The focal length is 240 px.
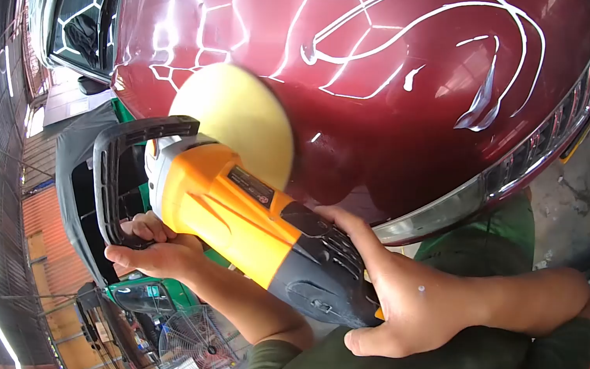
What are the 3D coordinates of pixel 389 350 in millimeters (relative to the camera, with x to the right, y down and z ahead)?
(70, 118, 133)

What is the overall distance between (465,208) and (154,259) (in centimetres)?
52.6

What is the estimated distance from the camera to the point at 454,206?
1.296ft

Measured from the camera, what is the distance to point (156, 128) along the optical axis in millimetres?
187

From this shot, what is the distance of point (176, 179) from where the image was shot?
19.3 centimetres

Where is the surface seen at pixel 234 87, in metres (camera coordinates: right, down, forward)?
(-0.076, -0.125, 0.285)

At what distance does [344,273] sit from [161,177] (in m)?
0.182

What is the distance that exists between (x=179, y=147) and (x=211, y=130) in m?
0.112

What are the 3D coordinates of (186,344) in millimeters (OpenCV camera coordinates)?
(-1424, 2090, 2410)

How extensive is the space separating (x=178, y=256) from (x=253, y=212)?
14.5 centimetres

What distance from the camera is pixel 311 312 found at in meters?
0.176

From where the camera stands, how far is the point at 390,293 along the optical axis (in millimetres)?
159

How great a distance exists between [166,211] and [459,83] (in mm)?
428

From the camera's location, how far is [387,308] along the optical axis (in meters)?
0.159

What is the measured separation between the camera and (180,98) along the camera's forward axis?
33.5 cm

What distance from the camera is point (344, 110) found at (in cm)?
35.7

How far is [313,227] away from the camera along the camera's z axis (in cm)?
18.9
